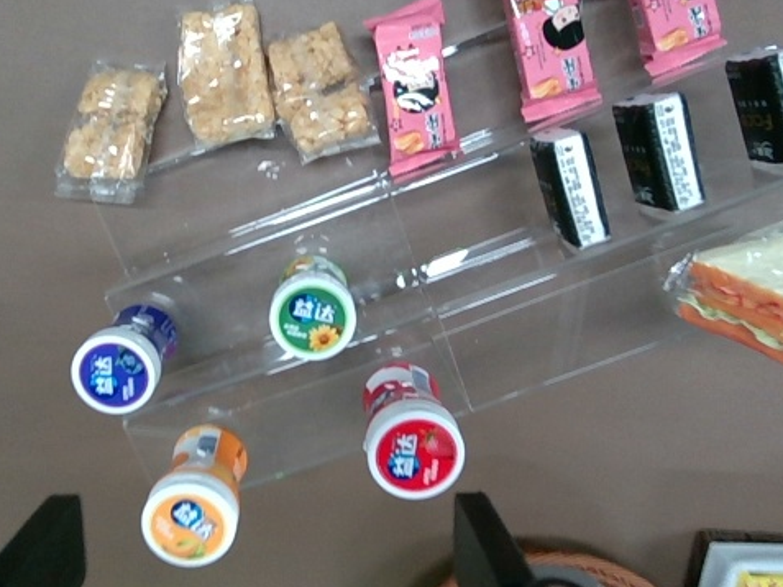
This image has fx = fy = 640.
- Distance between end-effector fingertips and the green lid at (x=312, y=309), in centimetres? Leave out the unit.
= 25
